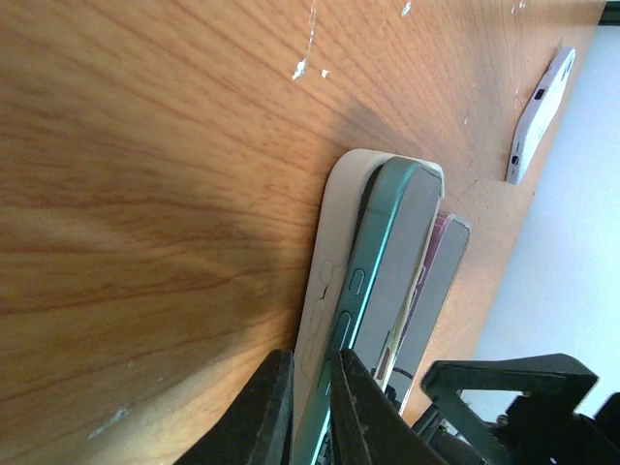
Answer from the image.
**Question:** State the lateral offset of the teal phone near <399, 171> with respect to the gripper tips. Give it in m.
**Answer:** Right by 0.022 m

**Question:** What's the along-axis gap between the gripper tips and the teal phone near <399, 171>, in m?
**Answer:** 0.021 m

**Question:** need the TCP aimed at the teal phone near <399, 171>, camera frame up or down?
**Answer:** Up

